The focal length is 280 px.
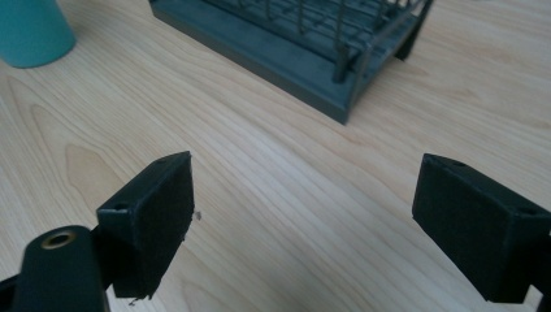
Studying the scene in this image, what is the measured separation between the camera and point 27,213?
16.0 cm

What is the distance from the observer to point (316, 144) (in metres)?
0.18

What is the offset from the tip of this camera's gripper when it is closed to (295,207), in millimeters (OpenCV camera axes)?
(3, 22, 46)

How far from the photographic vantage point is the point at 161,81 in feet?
0.74

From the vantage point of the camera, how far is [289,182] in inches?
6.59

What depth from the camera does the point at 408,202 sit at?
158mm

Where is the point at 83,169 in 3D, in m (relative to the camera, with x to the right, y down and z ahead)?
(-0.120, 0.009, 0.177)

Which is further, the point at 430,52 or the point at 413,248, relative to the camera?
the point at 430,52

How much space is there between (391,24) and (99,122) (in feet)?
0.66

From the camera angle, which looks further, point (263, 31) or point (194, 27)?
point (194, 27)

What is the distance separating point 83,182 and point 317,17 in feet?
0.67

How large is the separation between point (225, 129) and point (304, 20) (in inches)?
4.33

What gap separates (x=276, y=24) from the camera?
0.22m

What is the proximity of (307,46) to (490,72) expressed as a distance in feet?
0.48

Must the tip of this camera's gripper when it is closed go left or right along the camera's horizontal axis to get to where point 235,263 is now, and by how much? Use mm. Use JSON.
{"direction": "left", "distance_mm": 29}

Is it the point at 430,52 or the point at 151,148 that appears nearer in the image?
the point at 151,148

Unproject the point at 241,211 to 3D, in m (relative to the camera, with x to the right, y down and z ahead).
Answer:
(-0.019, 0.031, 0.158)

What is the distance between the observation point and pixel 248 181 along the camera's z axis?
169 millimetres

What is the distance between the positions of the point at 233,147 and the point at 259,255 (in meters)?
0.07

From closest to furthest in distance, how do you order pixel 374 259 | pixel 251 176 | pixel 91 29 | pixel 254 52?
pixel 374 259 < pixel 251 176 < pixel 254 52 < pixel 91 29

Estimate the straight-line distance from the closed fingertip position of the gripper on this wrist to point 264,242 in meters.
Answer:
0.05

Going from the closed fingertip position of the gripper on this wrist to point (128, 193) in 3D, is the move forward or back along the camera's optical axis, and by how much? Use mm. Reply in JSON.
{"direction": "back", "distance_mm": 45}

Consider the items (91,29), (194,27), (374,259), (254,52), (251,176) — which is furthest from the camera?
(91,29)

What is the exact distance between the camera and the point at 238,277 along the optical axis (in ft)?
0.45

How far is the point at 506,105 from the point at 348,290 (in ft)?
0.57

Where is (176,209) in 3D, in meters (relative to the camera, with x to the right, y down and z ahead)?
(-0.028, 0.015, 0.080)

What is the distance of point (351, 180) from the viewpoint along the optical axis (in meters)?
0.17
